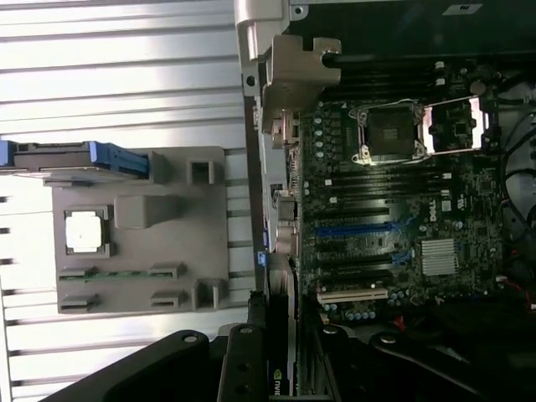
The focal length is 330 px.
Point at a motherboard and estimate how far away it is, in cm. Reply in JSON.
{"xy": [400, 225], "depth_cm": 41.6}
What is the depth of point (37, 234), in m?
0.426
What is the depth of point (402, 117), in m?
0.411
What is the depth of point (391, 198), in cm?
41.5
